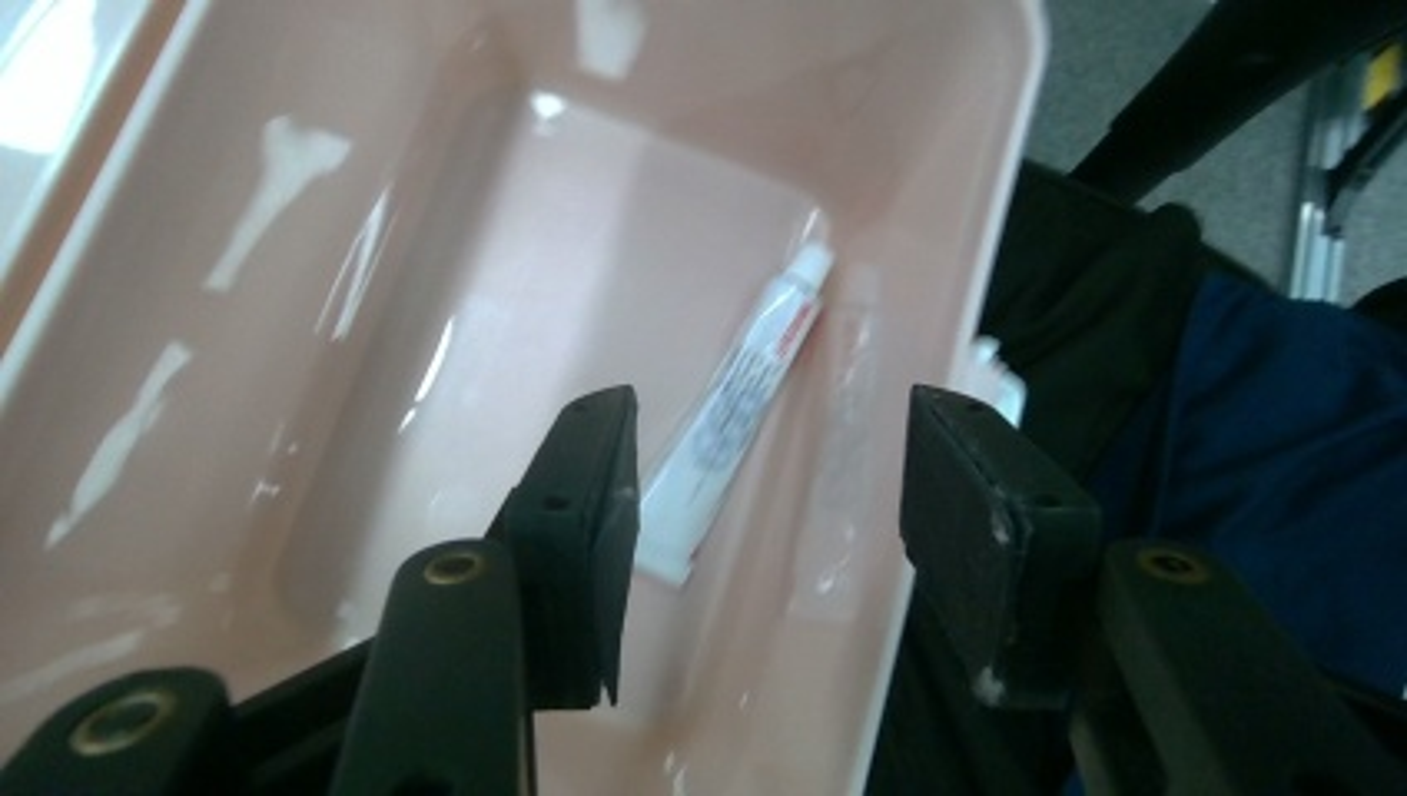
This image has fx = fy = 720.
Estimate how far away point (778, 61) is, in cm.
21.9
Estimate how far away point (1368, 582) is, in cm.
30.4
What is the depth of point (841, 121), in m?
0.233
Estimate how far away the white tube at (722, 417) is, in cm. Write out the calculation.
Real size ≈ 13.4 cm
Endpoints: (647, 573), (807, 245)
Size in the image = √((807 - 647)² + (573 - 245)²) = 365 px
Depth = focal length × real size / size in the image = 720 × 13.4 / 365 = 26.4 cm
